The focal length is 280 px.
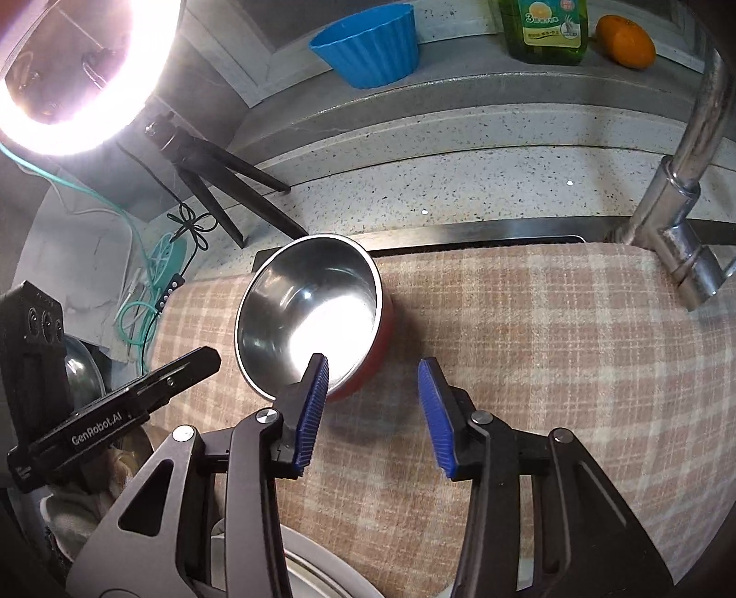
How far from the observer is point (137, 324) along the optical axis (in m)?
0.425

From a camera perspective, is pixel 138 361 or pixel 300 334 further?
pixel 138 361

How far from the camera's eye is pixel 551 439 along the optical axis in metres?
0.063

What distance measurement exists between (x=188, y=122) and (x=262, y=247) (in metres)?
0.189

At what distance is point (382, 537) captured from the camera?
13.5cm

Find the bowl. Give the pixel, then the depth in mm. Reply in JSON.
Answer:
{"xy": [313, 317], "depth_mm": 190}

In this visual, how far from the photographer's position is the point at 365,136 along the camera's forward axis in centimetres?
24.9

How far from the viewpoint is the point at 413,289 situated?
0.623 feet

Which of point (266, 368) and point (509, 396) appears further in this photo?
point (266, 368)

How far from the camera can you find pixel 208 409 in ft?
0.757

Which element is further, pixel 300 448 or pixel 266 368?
pixel 266 368

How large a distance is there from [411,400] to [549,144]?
0.839ft

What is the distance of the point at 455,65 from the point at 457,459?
0.930ft

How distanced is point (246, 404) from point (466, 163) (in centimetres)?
29.4

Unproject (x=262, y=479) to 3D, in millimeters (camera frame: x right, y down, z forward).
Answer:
(-23, 42, 52)

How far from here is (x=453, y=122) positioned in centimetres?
21.4

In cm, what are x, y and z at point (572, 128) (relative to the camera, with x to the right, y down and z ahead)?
(18.9, -15.2, 17.6)

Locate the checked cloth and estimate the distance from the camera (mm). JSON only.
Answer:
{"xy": [528, 349], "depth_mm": 145}

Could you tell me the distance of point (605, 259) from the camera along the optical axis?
137mm
